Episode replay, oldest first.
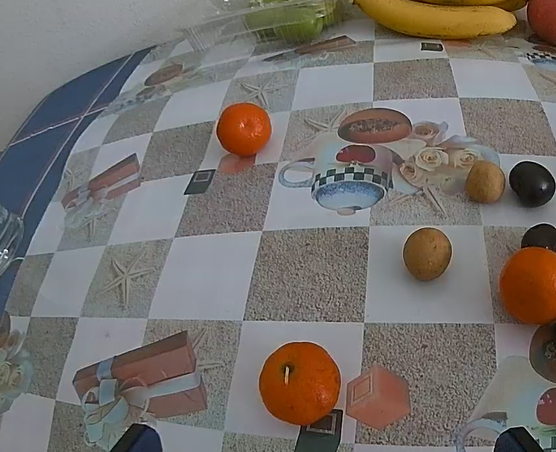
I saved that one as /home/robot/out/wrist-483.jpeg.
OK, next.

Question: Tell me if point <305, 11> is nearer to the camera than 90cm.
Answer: Yes

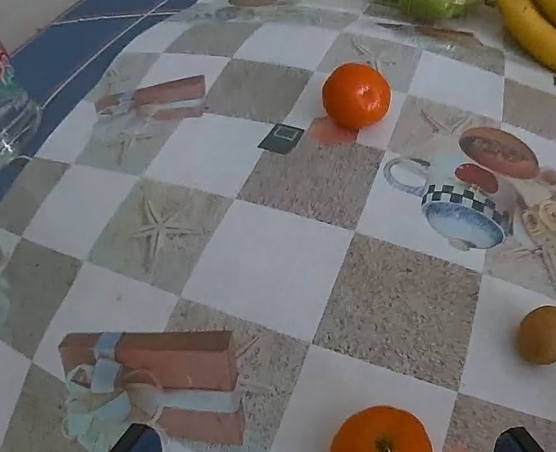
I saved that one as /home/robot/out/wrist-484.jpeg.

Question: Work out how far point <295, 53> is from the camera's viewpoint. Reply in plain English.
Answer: Close to 29.3cm.

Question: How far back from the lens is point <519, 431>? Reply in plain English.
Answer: It's 8.0cm away.

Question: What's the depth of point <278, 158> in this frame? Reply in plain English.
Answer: Estimated at 23.4cm.

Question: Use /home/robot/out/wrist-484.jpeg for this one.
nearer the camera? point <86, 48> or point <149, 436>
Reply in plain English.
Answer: Point <149, 436>, I think.

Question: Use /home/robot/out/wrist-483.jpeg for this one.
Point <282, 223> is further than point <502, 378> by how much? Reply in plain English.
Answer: My estimate is 9.9cm.

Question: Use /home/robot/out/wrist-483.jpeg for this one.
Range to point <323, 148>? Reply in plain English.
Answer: Its depth is about 28.8cm.

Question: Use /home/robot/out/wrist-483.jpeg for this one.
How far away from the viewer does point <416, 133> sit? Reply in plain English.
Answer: Depth: 27.2cm.

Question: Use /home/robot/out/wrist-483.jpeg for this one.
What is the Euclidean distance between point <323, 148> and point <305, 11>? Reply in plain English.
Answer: Best guess: 18.7cm.

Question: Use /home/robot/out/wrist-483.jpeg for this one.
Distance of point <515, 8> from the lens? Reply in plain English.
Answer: About 34.4cm from the camera.

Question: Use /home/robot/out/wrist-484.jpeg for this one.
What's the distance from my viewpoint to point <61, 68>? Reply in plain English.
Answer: Point <61, 68> sits about 36.1cm away.

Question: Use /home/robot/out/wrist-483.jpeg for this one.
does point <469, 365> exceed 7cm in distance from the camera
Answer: Yes

